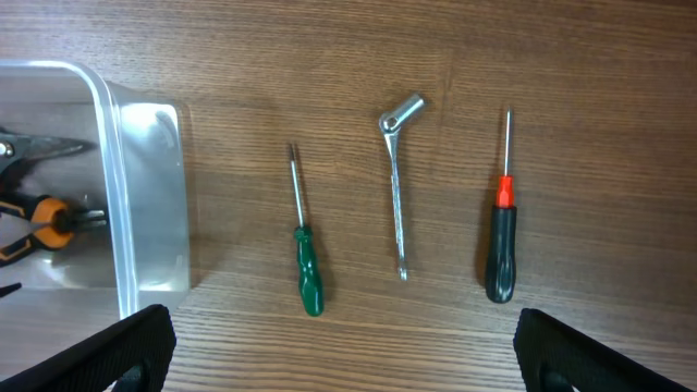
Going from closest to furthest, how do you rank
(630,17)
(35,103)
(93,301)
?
(630,17), (35,103), (93,301)

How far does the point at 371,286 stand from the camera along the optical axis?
29.0 cm

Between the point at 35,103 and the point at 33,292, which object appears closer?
the point at 35,103

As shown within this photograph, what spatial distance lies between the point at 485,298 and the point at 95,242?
0.327 meters

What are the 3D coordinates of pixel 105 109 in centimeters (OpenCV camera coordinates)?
(-12.3, -4.4, 17.9)

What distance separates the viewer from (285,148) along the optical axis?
27.4cm

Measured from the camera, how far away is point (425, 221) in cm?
27.9

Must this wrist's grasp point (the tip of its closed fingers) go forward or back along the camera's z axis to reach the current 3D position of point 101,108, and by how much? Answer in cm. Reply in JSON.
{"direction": "forward", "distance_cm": 8.3}

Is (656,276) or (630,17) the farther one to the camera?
(656,276)

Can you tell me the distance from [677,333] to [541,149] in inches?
7.60

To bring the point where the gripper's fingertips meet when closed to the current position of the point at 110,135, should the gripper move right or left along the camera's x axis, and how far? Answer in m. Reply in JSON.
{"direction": "left", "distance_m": 0.121}

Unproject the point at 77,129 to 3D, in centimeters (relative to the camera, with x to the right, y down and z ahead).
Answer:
(-21.2, -5.2, 27.7)

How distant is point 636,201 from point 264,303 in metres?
0.307

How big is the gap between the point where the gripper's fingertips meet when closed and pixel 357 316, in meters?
0.212

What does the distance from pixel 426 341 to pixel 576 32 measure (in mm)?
264

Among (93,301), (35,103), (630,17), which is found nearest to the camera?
(630,17)

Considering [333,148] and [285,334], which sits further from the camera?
[285,334]

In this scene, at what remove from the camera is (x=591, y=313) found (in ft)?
0.940

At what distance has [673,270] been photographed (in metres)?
0.278

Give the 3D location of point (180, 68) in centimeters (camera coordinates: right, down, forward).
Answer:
(-12.5, -9.6, 26.7)

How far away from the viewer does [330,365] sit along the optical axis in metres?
0.304

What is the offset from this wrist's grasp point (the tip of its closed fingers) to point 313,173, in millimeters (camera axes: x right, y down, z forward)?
(-25, -51, 181)

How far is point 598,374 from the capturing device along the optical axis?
65 millimetres

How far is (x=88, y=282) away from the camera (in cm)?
30.0

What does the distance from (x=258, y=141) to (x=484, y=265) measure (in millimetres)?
204

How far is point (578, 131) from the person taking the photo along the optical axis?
26.3cm
